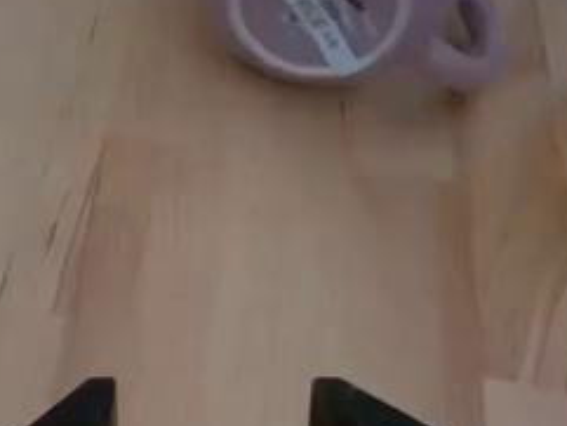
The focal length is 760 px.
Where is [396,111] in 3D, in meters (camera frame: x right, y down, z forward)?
(0.043, -0.039, 0.319)

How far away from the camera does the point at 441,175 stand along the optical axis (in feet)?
1.013

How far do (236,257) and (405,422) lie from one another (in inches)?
6.50

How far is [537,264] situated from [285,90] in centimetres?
11.4

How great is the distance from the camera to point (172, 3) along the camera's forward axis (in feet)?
1.015

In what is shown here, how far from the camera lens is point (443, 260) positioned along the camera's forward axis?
0.937 ft

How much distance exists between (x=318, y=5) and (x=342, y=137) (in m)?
0.053

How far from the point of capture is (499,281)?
290 mm

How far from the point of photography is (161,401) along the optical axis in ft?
0.712

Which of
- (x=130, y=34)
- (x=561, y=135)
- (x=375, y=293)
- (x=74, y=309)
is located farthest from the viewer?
(x=561, y=135)

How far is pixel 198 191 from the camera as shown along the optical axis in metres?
0.263

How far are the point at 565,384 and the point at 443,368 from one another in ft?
0.152

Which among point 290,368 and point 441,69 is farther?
point 441,69

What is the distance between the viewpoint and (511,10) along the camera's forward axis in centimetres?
38.5

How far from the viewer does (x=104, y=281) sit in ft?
0.759

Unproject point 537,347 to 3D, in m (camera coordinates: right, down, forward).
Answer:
(0.087, 0.047, 0.279)

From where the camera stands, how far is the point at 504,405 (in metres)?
0.260

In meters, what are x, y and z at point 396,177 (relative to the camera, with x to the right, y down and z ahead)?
(0.041, -0.012, 0.300)

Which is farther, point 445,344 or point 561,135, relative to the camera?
point 561,135

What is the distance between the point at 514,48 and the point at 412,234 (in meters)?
0.127

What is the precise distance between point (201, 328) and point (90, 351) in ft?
0.118

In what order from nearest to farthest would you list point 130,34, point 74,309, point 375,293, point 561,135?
point 74,309 < point 375,293 < point 130,34 < point 561,135

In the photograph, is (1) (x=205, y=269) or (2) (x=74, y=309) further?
(1) (x=205, y=269)
